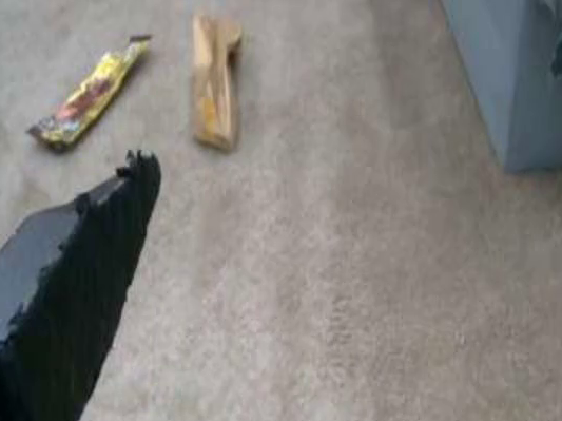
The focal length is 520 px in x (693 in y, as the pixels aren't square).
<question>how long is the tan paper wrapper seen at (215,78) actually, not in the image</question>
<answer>17.5cm</answer>
